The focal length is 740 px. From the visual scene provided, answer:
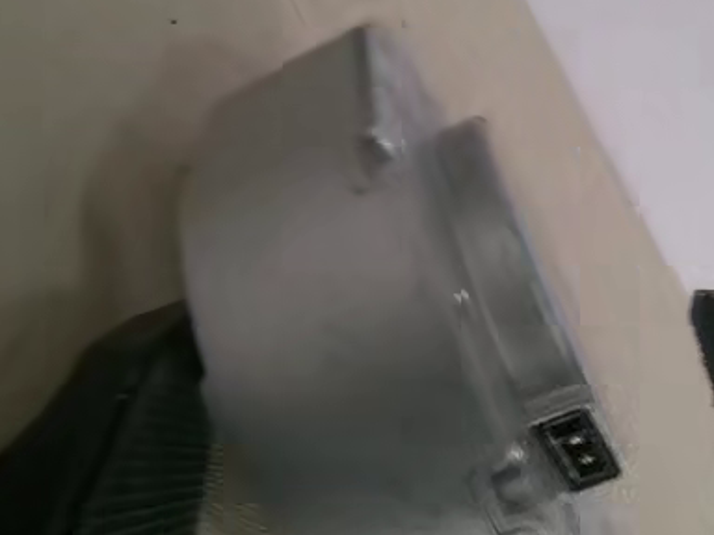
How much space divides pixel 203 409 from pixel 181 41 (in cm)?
7.6

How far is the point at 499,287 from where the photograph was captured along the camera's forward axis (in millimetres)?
80

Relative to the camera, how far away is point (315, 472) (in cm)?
8.2

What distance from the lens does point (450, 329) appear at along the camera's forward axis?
0.249 ft

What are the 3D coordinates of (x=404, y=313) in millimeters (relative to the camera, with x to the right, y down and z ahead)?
(5, 5, 77)

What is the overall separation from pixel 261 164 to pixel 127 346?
0.086ft

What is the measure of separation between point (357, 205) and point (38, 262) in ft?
0.141

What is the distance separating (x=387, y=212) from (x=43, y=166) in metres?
0.050

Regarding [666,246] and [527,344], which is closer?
[527,344]

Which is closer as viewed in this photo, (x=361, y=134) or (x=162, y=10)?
(x=361, y=134)

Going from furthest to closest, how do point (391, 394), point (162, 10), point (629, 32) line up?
point (629, 32) → point (162, 10) → point (391, 394)

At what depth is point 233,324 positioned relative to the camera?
3.23 inches

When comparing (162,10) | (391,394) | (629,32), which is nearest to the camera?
(391,394)

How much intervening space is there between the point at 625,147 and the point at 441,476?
1.542 ft

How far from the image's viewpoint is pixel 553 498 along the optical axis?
0.081 m

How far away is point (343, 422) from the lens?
79mm

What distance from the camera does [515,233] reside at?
0.084 m

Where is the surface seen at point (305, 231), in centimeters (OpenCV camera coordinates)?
(-0.6, -0.4, 8.1)

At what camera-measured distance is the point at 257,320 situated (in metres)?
0.081

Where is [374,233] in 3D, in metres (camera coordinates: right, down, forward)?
(0.002, -0.004, 0.079)

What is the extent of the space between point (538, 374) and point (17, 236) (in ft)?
0.214

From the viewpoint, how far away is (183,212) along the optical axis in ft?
0.293
